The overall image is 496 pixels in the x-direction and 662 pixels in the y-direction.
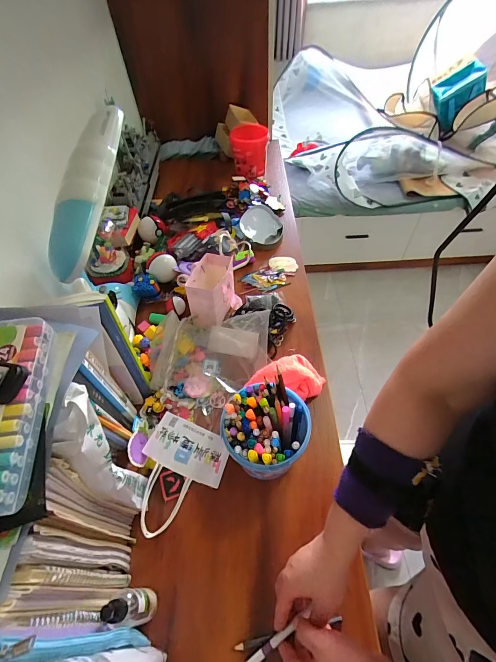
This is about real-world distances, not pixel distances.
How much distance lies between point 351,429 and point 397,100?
1.61 meters

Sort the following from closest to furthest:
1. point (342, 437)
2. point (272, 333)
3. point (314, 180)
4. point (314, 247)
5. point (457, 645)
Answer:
point (457, 645), point (272, 333), point (342, 437), point (314, 180), point (314, 247)

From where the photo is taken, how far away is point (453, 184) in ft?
4.96

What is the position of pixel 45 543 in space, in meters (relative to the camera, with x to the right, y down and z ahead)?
(-0.186, 0.196, 0.295)

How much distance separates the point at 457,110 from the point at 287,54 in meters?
0.97

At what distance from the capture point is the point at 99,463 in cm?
37.1

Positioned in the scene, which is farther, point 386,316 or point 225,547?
point 386,316

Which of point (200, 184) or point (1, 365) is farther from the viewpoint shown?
point (200, 184)

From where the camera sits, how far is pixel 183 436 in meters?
0.54

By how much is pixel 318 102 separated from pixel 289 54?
295 mm

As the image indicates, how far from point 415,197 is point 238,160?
932 mm

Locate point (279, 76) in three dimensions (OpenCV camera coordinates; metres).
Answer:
(0.201, -1.616, 2.038)

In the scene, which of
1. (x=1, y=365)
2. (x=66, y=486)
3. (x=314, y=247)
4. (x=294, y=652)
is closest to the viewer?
(x=1, y=365)

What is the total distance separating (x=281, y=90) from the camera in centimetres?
213.4

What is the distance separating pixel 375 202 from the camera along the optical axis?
1548mm

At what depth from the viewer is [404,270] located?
6.099 feet

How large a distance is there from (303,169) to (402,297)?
36.37 inches

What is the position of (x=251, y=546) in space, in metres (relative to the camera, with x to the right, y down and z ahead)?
(0.005, 0.337, 0.503)

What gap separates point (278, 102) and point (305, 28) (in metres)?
0.49

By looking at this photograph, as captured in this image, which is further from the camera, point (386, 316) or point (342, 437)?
point (386, 316)

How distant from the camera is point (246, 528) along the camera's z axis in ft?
1.69

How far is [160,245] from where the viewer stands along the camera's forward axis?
0.87 m

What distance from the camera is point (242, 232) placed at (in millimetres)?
913
